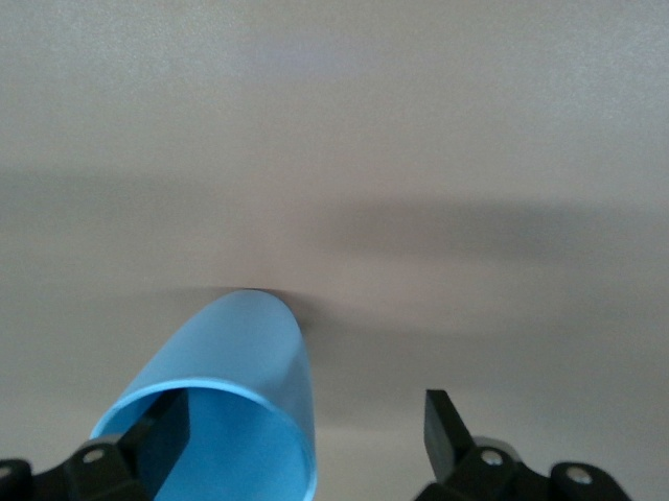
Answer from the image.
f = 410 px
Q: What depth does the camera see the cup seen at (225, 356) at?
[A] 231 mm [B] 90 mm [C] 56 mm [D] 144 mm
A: [D] 144 mm
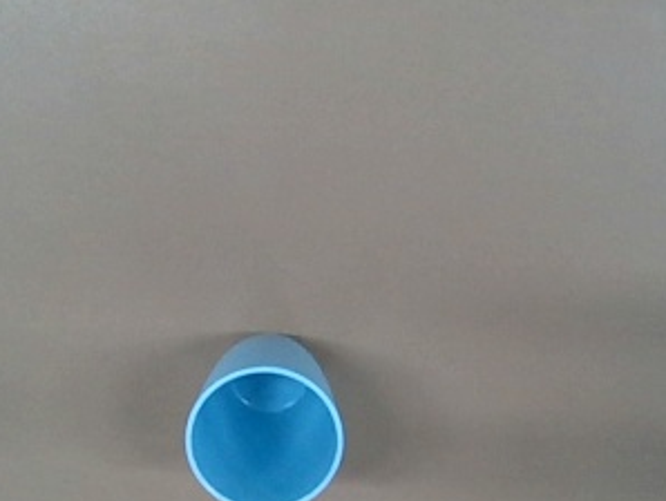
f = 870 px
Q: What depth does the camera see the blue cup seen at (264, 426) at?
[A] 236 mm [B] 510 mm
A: [B] 510 mm
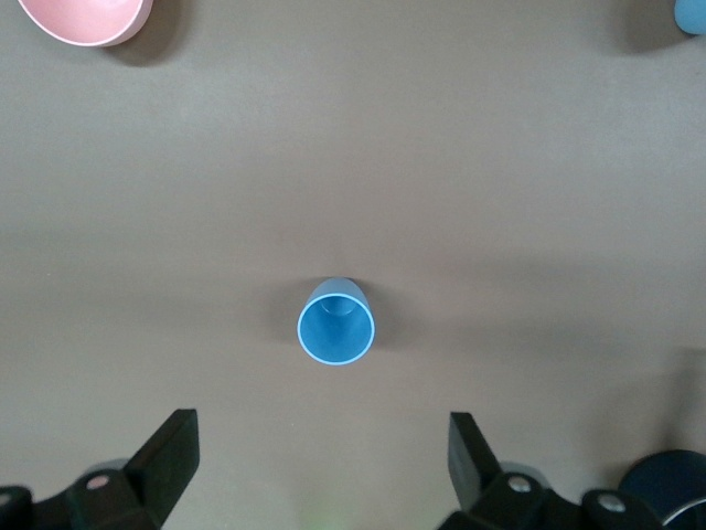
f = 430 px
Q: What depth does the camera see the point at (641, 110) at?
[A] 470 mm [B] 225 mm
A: [A] 470 mm
